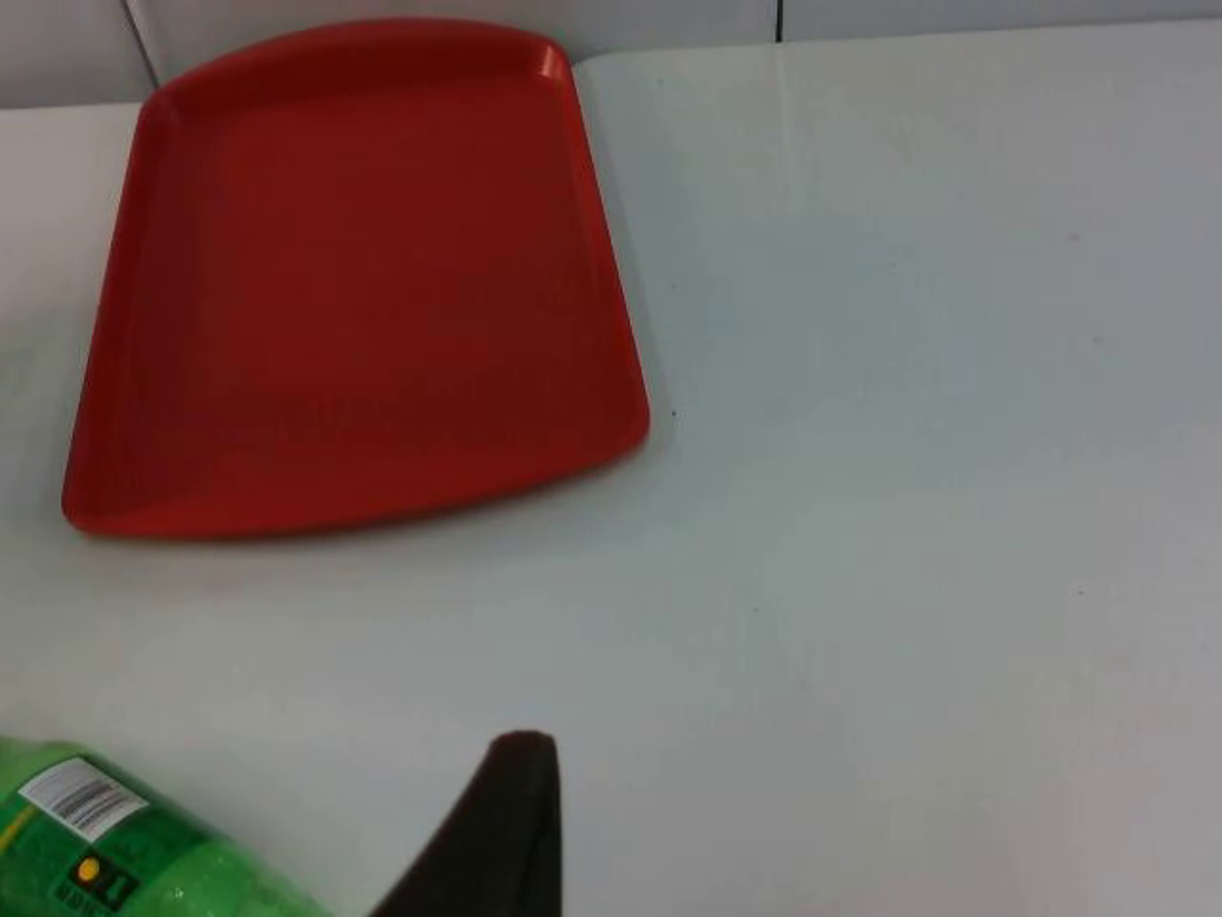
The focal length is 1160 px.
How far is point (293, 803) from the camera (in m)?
0.418
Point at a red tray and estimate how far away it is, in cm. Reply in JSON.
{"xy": [363, 319], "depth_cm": 58.0}
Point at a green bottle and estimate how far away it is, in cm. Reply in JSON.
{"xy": [96, 845], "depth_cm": 35.4}
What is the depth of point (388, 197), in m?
0.643
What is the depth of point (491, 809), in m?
0.097
